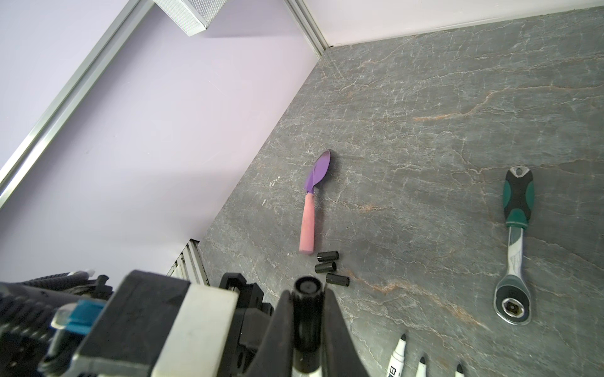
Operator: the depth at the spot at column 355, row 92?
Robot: I'd estimate 19.3 in.
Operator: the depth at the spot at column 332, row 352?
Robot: I'd estimate 2.5 in.
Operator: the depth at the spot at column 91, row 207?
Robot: I'd estimate 19.5 in.
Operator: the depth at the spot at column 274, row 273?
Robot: I'd estimate 15.9 in.
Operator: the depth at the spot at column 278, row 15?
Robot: I'd estimate 23.2 in.
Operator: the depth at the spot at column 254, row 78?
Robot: I'd estimate 23.7 in.
